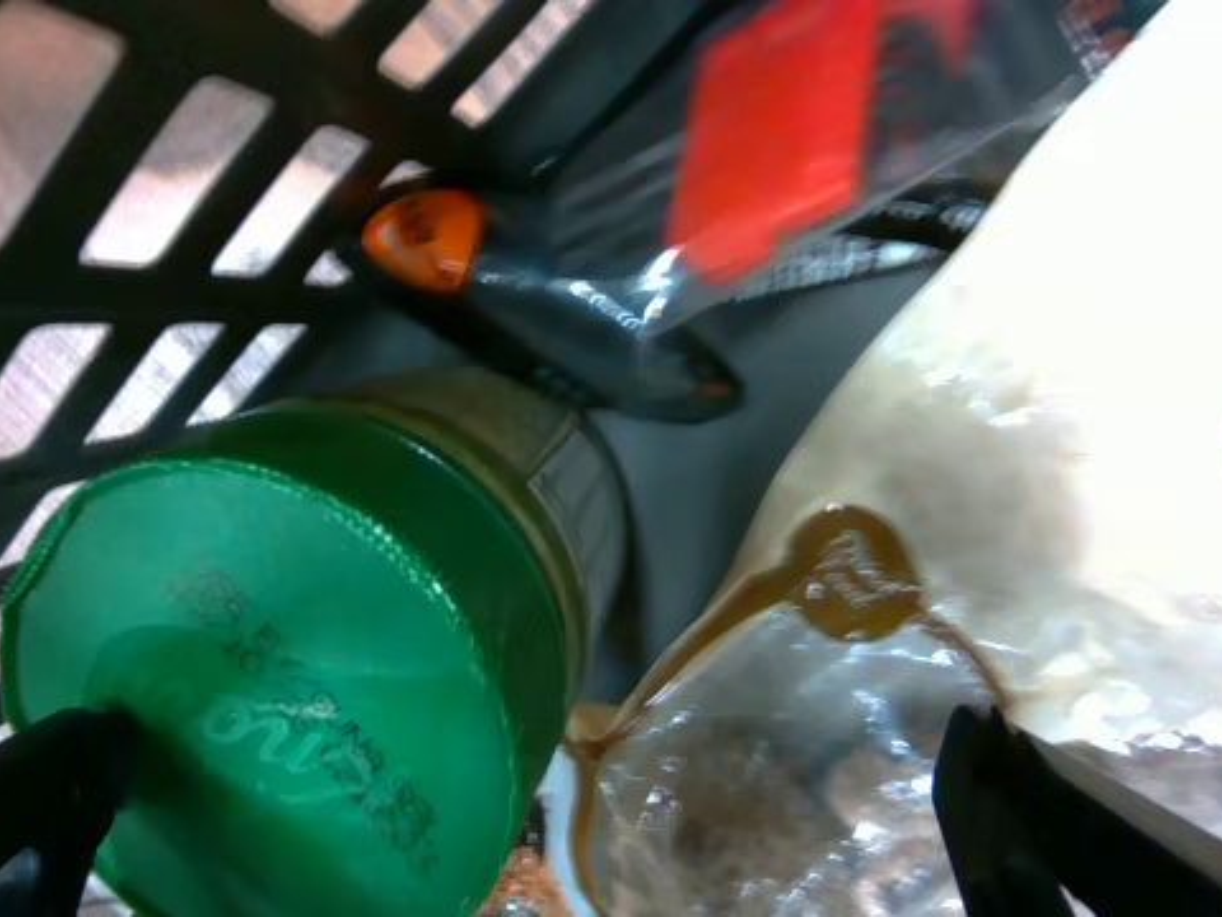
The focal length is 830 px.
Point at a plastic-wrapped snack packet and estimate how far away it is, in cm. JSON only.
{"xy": [1042, 543], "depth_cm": 12.4}
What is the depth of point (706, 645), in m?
0.145
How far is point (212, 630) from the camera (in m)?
0.088
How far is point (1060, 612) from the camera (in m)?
0.125
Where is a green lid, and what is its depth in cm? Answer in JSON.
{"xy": [278, 589], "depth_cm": 8.5}
